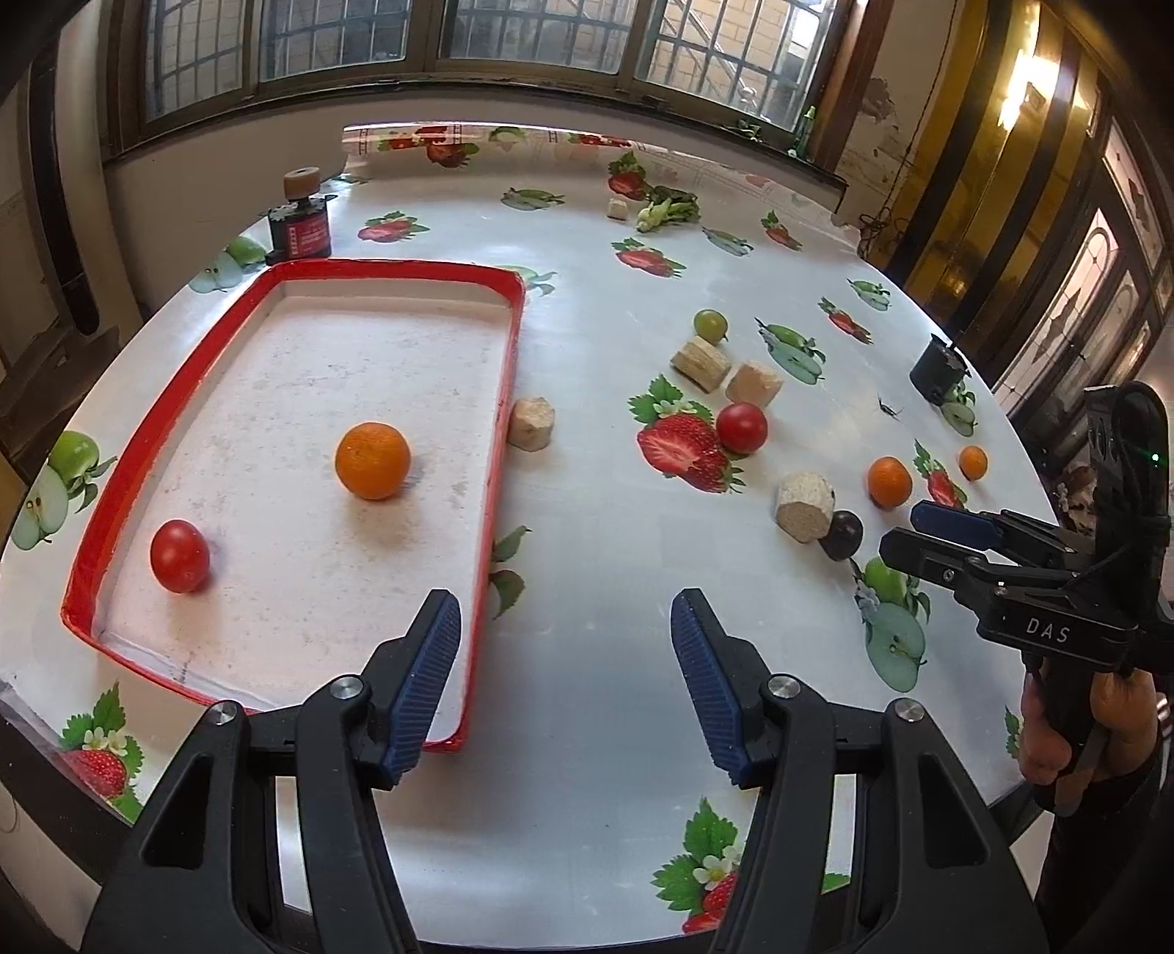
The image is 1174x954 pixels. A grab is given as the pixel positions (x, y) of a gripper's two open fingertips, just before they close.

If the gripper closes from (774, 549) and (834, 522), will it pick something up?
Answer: No

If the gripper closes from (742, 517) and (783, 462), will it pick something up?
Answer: No

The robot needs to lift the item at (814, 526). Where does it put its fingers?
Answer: [[749, 484], [834, 560]]

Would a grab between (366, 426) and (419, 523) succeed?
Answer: Yes

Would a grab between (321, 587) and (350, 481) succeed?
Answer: No

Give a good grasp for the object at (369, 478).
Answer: [[320, 492], [434, 462]]

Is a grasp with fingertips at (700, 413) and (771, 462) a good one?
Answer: Yes

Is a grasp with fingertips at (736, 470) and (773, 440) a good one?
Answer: No

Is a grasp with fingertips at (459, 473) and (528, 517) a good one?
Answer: Yes

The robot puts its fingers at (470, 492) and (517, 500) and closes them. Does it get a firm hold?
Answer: Yes

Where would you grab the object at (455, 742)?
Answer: [[464, 502], [520, 511]]

